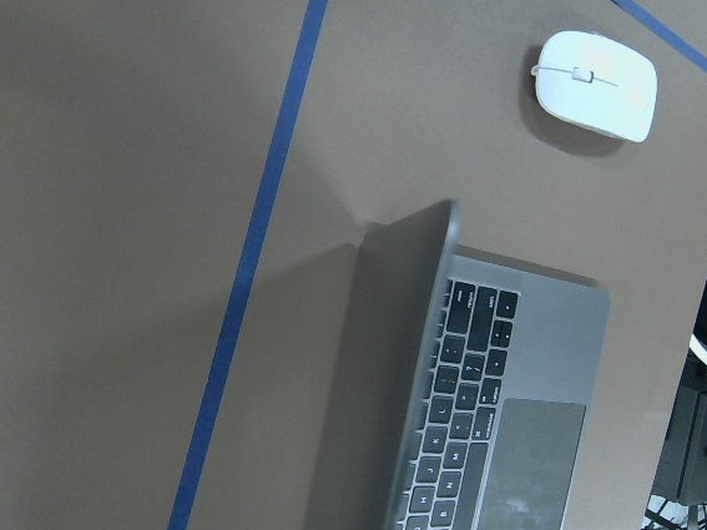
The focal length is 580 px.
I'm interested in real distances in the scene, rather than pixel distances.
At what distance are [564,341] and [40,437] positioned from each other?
0.33 m

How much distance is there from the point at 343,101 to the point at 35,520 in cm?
25.4

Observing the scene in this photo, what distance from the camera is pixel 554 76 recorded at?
366 mm

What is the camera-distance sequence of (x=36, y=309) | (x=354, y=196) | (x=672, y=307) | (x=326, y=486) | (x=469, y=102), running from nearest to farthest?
(x=36, y=309), (x=326, y=486), (x=354, y=196), (x=469, y=102), (x=672, y=307)

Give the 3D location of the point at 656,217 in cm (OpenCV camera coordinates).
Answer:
(23.5, -3.7, 45.3)

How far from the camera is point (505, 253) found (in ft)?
1.25

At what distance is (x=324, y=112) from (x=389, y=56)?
0.05 meters

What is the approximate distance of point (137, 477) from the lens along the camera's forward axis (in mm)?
280

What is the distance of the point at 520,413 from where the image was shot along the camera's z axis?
0.39 m

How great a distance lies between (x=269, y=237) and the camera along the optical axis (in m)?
0.30

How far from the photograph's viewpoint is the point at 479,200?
1.203ft

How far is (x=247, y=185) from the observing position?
29.4cm

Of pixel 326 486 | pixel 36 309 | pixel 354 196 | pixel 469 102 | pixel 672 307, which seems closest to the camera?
pixel 36 309

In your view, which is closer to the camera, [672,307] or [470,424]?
[470,424]

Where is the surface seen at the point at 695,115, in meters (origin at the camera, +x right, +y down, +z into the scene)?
(0.271, -0.119, 0.463)

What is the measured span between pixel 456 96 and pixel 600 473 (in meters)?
0.31

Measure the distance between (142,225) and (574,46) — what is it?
0.926ft

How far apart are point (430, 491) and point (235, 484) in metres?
0.13

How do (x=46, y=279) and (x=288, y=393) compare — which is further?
(x=288, y=393)

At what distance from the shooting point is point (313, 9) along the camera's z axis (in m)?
0.30

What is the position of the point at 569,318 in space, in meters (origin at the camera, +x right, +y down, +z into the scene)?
(0.151, 0.038, 0.407)

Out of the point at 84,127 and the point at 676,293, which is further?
the point at 676,293

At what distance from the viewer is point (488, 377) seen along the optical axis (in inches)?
14.81
